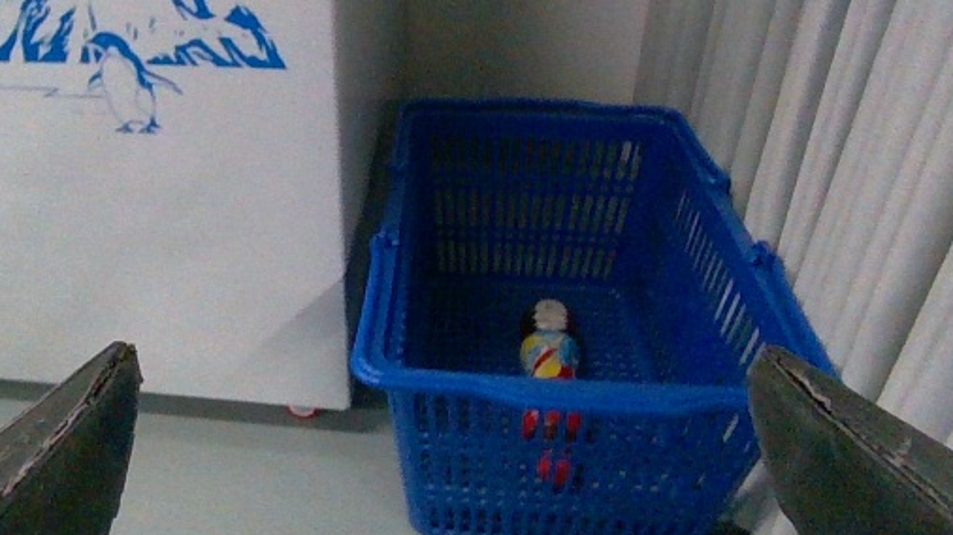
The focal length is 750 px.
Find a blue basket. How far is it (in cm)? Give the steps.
Position in the image: (678, 462)
Edge pixels: (362, 309), (822, 346)
Apparent size = sqrt((822 - 362)^2 + (346 - 309)^2) = 461 px
Real size ≈ 34.2 cm
Distance = focal length * real size / apparent size = 750 * 34.2 / 461 = 55.6 cm
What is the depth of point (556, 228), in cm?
92.7
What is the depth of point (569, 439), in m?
0.603
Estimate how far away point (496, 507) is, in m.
0.665
